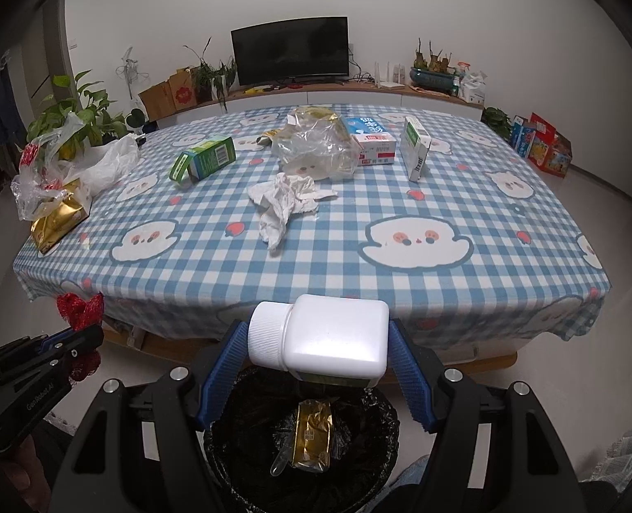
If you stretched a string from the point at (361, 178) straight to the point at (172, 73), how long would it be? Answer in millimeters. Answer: 1997 mm
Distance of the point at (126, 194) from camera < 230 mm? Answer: Nope
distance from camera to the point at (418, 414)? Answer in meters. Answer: 0.063 m
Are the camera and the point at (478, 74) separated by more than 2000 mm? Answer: Nope
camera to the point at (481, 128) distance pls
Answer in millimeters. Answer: 509 mm
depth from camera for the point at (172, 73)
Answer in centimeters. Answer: 131.8 cm
